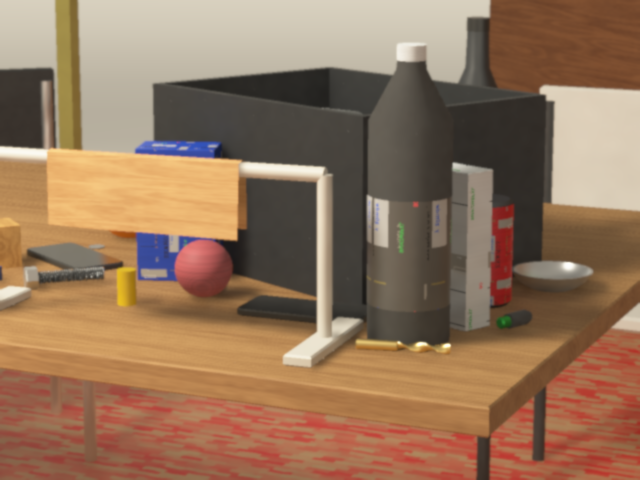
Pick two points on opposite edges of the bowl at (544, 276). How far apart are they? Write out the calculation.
True size ≈ 8.5 cm
Opposite edges: (516, 276), (589, 276)
Size in pixels = 589 − 516 = 73 px
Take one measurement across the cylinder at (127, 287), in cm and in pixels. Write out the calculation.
True size ≈ 4.4 cm
Opposite edges: (127, 267), (127, 305)
Size in pixels = 305 − 267 = 38 px
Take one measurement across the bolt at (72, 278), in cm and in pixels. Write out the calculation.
True size ≈ 9.7 cm
Opposite edges: (23, 278), (103, 278)
Size in pixels = 103 − 23 = 80 px
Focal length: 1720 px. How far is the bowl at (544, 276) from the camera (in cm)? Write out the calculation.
Depth = focal length × true size / size in pixels = 1720 × 8.5 / 73 = 200.3 cm
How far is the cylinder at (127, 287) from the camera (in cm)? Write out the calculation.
Depth = focal length × true size / size in pixels = 1720 × 4.4 / 38 = 199.2 cm
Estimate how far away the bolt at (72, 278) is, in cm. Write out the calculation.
Depth = focal length × true size / size in pixels = 1720 × 9.7 / 80 = 208.6 cm
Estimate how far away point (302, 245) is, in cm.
200.5
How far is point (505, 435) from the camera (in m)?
4.072
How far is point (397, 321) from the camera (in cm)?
177.7
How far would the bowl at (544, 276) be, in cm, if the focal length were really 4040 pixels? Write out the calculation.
Depth = focal length × true size / size in pixels = 4040 × 8.5 / 73 = 470.4 cm
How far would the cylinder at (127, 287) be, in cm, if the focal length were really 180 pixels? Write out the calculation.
Depth = focal length × true size / size in pixels = 180 × 4.4 / 38 = 20.8 cm
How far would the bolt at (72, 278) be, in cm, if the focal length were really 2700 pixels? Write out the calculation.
Depth = focal length × true size / size in pixels = 2700 × 9.7 / 80 = 327.4 cm
